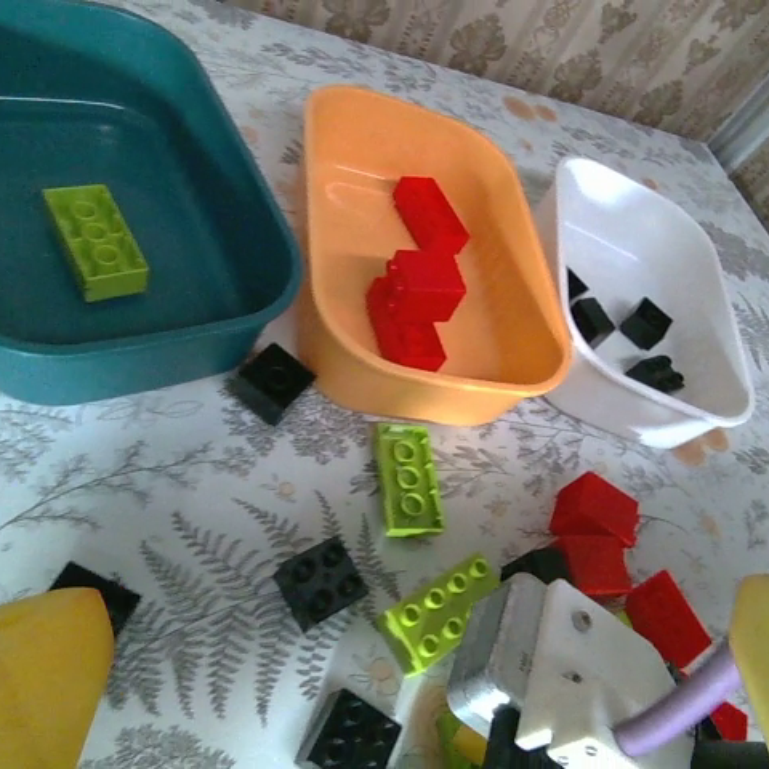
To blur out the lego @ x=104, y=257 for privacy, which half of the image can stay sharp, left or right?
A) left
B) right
B) right
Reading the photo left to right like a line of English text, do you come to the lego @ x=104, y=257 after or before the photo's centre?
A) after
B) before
B) before
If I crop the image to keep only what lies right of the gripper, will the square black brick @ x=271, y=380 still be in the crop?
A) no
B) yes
A) no
